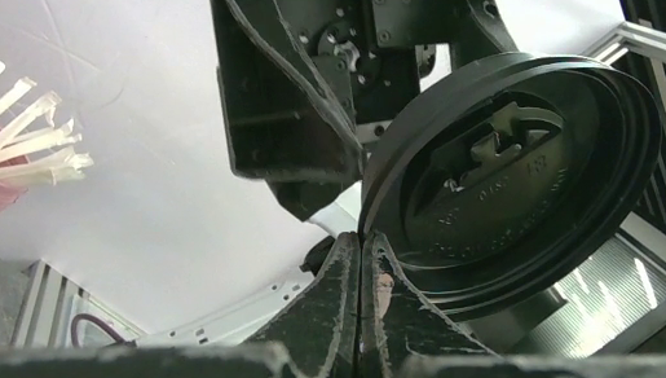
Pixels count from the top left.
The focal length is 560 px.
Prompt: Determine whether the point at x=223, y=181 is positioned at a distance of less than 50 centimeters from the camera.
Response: No.

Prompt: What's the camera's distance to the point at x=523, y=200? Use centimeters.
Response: Along the camera's viewing axis, the point at x=523, y=200 is 17.6 centimeters out.

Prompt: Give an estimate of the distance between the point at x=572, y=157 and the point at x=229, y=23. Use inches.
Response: Going straight from the point at x=572, y=157 to the point at x=229, y=23 covers 5.6 inches.

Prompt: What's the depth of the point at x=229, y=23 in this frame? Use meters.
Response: The z-distance from the camera to the point at x=229, y=23 is 0.229 meters.

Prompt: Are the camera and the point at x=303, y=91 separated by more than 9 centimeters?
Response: Yes.

